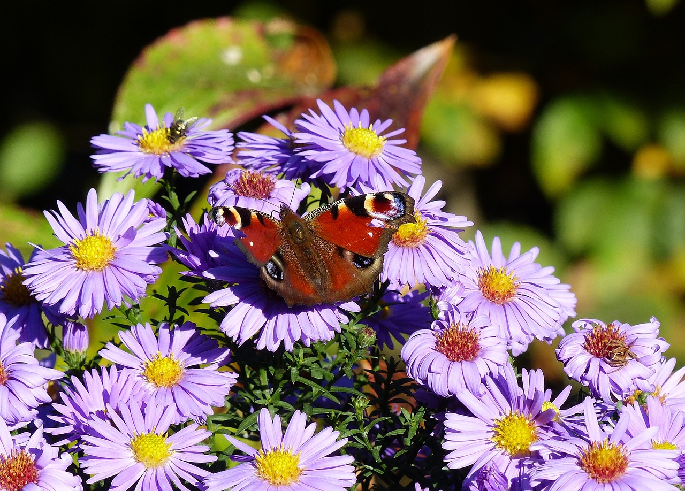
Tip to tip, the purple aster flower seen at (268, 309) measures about 0.038 m.
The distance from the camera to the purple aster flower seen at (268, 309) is 0.289 m.
